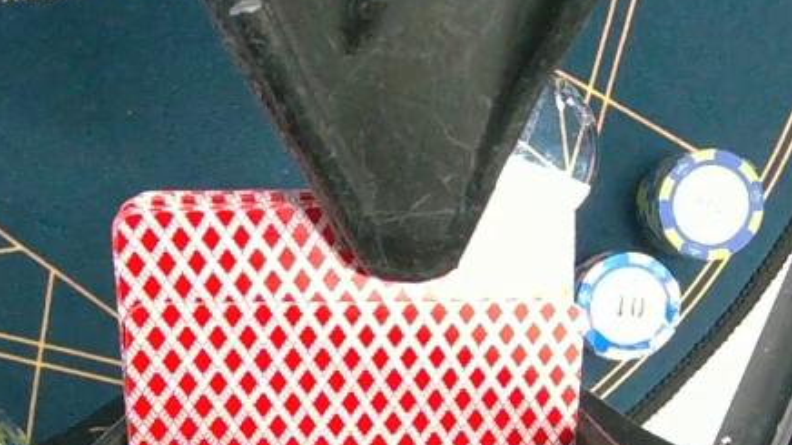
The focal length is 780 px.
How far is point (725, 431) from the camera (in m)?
0.32
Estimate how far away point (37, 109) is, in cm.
28.2
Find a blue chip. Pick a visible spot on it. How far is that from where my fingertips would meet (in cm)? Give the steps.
Where the fingertips would meet: pixel (364, 375), depth ≈ 14.9 cm
Blue chip: pixel (625, 287), depth ≈ 28.7 cm
Ahead = object depth - fingertip depth = 28.7 - 14.9 = 13.8 cm
Right of the fingertips ≈ 9.4 cm
Down from the fingertips ≈ -1.5 cm
Straight-line distance = √(ahead² + right² + down²) = √(13.8² + 9.4² + (-1.5)²) = 16.8 cm
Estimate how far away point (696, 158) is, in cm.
27.9
